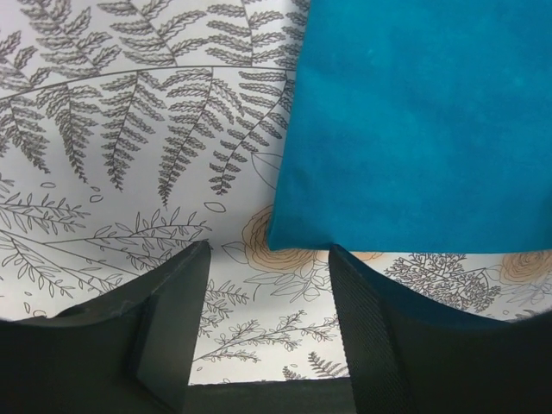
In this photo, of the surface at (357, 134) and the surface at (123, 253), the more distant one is the surface at (123, 253).
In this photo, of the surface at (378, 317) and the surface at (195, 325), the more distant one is the surface at (195, 325).
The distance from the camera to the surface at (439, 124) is 12.3 cm.
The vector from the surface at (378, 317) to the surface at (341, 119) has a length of 6.9 cm.
